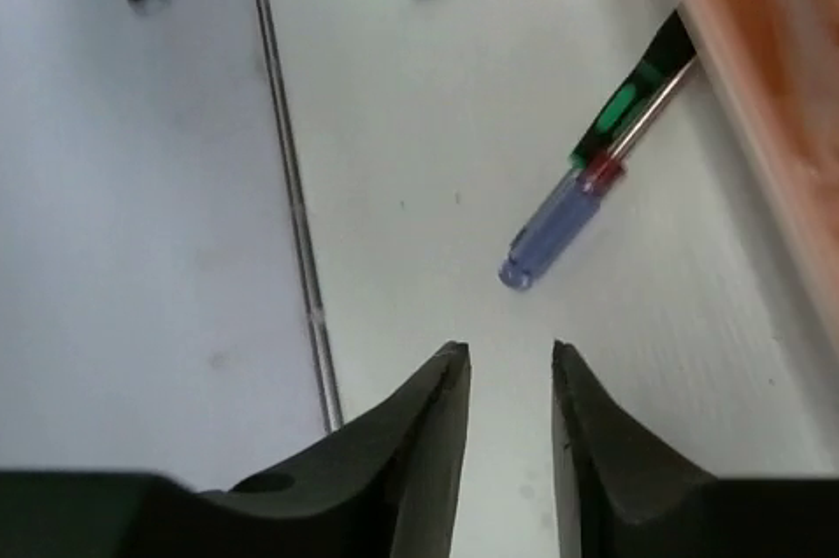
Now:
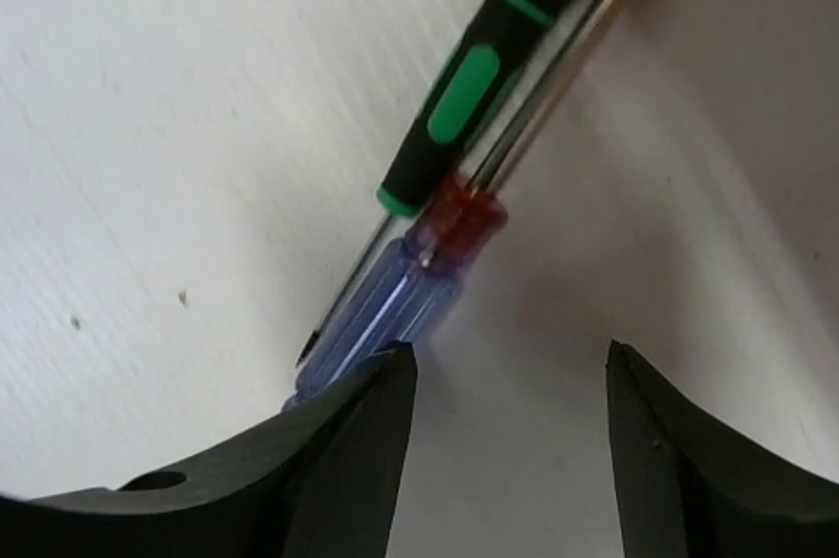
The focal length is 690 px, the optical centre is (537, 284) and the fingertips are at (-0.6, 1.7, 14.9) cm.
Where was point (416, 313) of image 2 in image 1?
[576, 213]
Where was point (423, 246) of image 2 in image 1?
[587, 181]
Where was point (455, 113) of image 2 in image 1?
[611, 116]
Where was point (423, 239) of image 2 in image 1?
[586, 176]
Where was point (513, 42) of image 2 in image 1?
[642, 87]
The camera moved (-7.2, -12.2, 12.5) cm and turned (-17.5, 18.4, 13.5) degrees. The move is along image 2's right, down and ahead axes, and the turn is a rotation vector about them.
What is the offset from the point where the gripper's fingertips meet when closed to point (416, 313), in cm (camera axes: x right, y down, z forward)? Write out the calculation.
Match in image 1: (576, 213)
Lens distortion: small
Without the rotation = (576, 213) rotated by (17.5, -18.4, -13.5) degrees = (296, -2)
Parallax in y = -2 − 313 = -315 px
Pixels from centre = -2 − 284 = -286 px
Depth = (focal length × move down − pixels from centre × move ahead) ÷ parallax = (690 × (-12.2) − (-286) × 12.5) ÷ (-315) = (-8418 − (-3575)) ÷ (-315) = -4843 ÷ (-315) = 15.4 cm
Right of the camera = (x − centre x) × depth ÷ focal length = (416 − 537) × 15.4 ÷ 690 = -2.7 cm
Down from the camera = (y − centre y) × depth ÷ focal length = (313 − 284) × 15.4 ÷ 690 = 0.6 cm
Offset = (right, down, depth) − fingertips = (-2.7, 0.6, 15.4) − (-0.6, 1.7, 14.9) = (-2.1, -1.1, 0.5) cm
Between the fingers? maybe
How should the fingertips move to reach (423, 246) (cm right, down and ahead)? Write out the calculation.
Match in image 1: (587, 181)
Lens distortion: small
Without the rotation = (587, 181) rotated by (17.5, -18.4, -13.5) degrees = (298, -43)
Parallax in y = -43 − 246 = -289 px
Pixels from centre = -43 − 284 = -327 px
Depth = (focal length × move down − pixels from centre × move ahead) ÷ parallax = (690 × (-12.2) − (-327) × 12.5) ÷ (-289) = (-8418 − (-4087.5)) ÷ (-289) = -4330.5 ÷ (-289) = 15.0 cm
Right of the camera = (x − centre x) × depth ÷ focal length = (423 − 537) × 15.0 ÷ 690 = -2.5 cm
Down from the camera = (y − centre y) × depth ÷ focal length = (246 − 284) × 15.0 ÷ 690 = -0.8 cm
Offset = (right, down, depth) − fingertips = (-2.5, -0.8, 15.0) − (-0.6, 1.7, 14.9) = (-1.9, -2.5, 0.1) cm
Between the fingers? no
